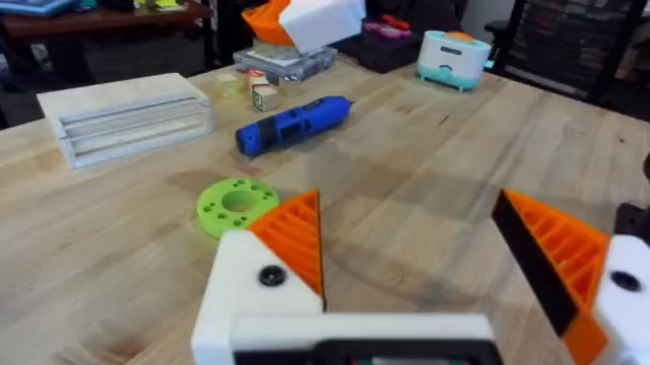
For this image, is the camera closer to pixel (x=367, y=205) or not, when compared with pixel (x=596, y=61)? Answer yes or no.
Yes.
Which one is more in the foreground, pixel (x=36, y=107) or pixel (x=406, y=73)?
Pixel (x=406, y=73).
Is pixel (x=112, y=218) out past 20 inches from the camera? Answer yes or no.
No.
Please tell me the depth of pixel (x=63, y=224) as seen from the camera.
14.8 inches.
the depth at pixel (x=386, y=261)?
15.0 inches.
How long would a straight line from pixel (x=386, y=261) to pixel (x=112, y=218) be?
11.4 inches.
How distant is pixel (x=367, y=205) from pixel (x=36, y=107)?
101.3 inches.
